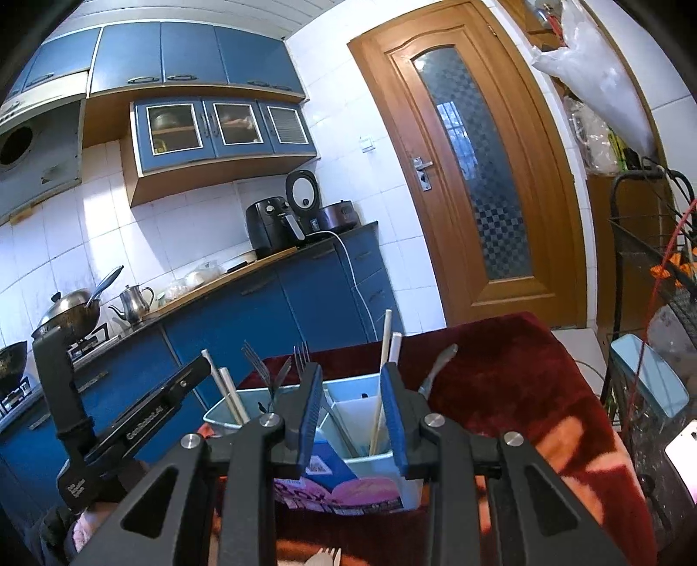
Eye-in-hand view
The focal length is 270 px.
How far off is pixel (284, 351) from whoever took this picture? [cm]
96.1

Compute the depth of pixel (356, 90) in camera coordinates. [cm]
118.3

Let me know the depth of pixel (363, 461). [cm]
16.4

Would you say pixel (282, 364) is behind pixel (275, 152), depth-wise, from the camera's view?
no

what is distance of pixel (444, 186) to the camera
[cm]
118.9

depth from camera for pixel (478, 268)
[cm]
127.6

